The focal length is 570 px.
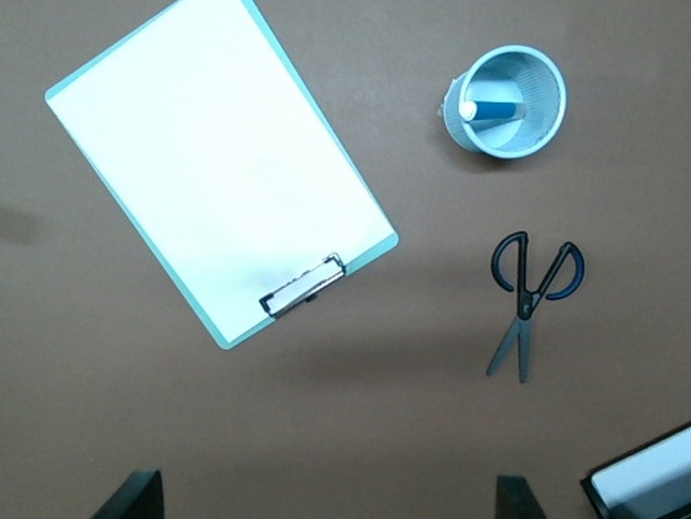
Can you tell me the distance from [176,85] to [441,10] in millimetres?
267

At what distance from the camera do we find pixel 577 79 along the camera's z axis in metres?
0.556

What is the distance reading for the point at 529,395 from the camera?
60.8 cm

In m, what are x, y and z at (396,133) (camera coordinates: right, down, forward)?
(0.052, -0.125, 0.568)

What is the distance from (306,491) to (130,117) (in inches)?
17.30

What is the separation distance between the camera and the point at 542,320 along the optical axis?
1.951 feet

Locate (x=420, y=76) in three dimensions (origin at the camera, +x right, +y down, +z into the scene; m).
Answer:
(0.074, -0.179, 0.559)

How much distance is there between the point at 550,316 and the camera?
0.594 meters

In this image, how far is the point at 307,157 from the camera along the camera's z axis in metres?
0.572

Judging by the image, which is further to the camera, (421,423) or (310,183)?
(421,423)

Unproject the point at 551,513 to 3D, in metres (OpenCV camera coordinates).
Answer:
(0.238, 0.294, 0.629)

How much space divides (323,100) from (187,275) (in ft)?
0.741

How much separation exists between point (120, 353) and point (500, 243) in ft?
1.372

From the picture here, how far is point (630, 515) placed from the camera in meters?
0.591

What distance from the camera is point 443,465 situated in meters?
0.622

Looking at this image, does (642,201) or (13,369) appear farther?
(13,369)

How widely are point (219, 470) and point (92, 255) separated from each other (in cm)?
27.0

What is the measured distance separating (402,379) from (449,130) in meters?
0.265

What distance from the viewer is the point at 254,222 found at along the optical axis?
22.93 inches

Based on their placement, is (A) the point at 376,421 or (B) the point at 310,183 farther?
(A) the point at 376,421

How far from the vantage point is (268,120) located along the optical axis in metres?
0.567
